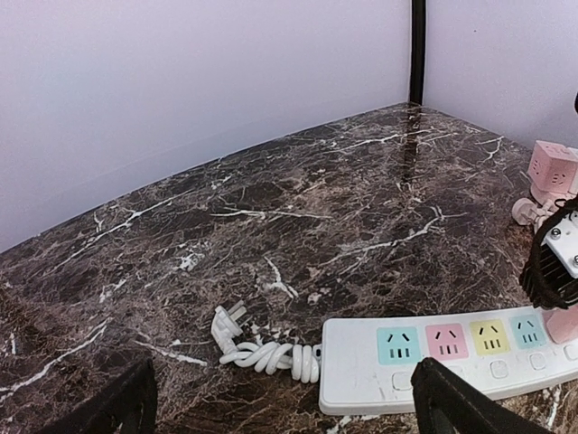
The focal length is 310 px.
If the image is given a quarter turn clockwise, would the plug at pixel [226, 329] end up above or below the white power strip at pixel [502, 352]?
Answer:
Above
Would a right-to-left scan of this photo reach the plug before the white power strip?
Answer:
No
